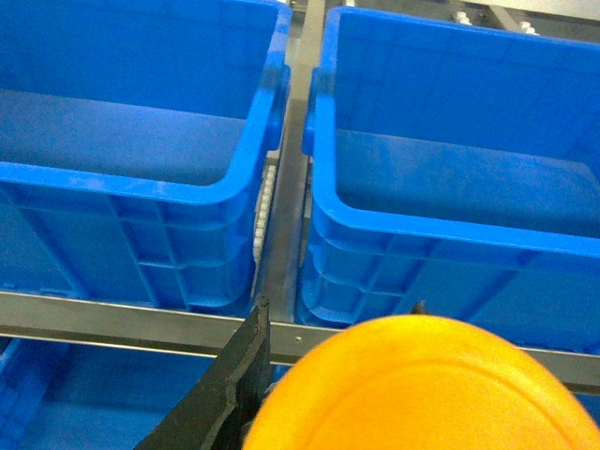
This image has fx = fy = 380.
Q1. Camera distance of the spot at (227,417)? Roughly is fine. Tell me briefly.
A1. Somewhere near 69 millimetres.

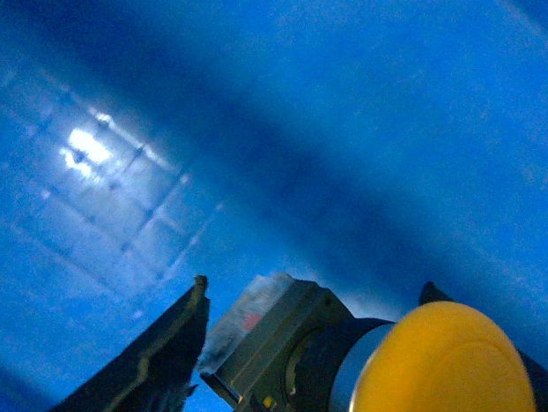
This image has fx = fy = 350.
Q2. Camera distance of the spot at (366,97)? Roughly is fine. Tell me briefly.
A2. Somewhere near 179 millimetres.

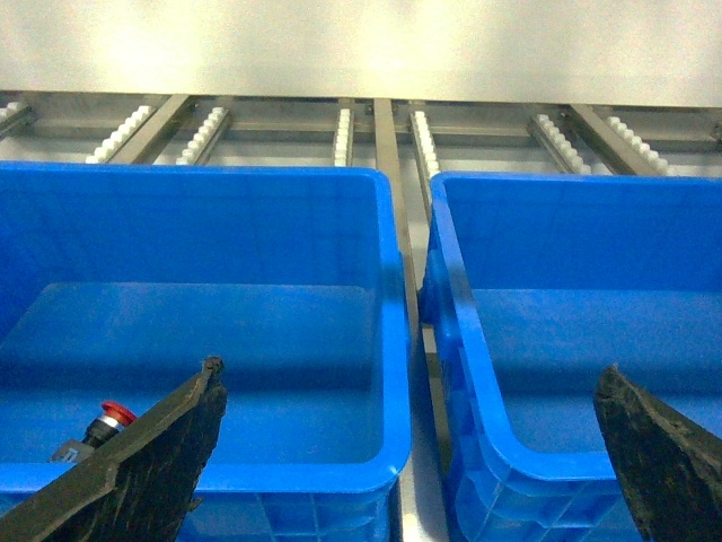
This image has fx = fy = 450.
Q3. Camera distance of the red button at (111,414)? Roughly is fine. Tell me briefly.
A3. Somewhere near 395 millimetres.

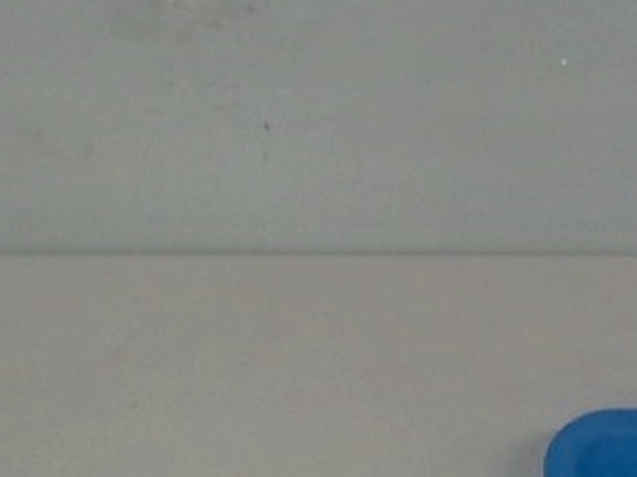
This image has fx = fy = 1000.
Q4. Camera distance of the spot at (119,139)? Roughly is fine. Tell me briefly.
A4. Somewhere near 562 millimetres.

